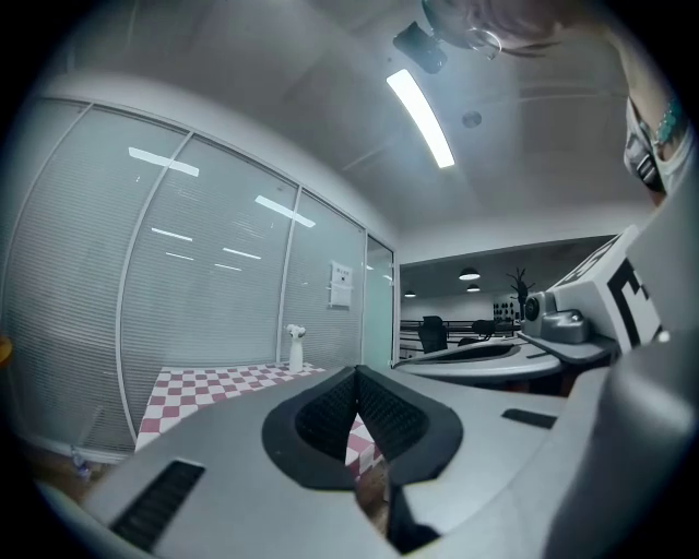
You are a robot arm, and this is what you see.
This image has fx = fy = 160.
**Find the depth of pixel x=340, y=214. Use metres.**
1.86m

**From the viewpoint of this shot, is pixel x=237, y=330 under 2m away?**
yes

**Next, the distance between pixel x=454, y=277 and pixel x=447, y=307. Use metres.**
1.10m

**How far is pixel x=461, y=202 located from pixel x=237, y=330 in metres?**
3.30m

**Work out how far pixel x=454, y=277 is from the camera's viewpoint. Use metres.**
4.60m

